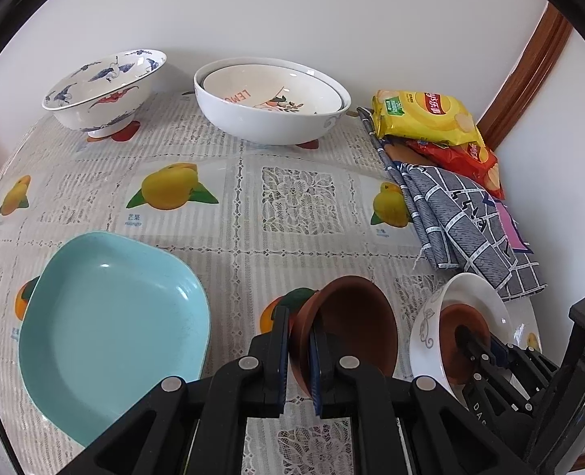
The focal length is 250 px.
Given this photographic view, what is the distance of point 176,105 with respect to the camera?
1.008 feet

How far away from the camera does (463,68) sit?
0.338m

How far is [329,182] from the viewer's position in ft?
0.877

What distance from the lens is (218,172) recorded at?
0.239 metres

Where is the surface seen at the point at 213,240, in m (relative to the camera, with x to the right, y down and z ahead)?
(-0.067, 0.002, 0.205)

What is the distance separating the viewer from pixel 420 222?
0.266 metres

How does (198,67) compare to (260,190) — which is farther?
(198,67)

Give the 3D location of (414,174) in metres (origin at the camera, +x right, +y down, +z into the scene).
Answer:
(0.146, -0.077, 0.267)

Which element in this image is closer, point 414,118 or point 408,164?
point 408,164

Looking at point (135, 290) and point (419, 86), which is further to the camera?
point (419, 86)

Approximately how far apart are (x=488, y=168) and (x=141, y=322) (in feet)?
1.684

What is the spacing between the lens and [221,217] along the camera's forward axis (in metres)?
0.219

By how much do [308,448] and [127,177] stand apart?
0.293 m

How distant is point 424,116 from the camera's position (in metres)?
0.311

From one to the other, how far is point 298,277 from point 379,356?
9.8 cm

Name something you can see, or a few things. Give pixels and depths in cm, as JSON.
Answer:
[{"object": "smaller lemon-printed bowl", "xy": [276, 91], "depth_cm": 33.5}, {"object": "light blue plate", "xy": [110, 326], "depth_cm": 13.6}, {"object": "brown bowl", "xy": [353, 326], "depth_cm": 13.5}]

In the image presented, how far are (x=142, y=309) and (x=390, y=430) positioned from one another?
16.7cm

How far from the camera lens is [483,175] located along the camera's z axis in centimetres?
32.6
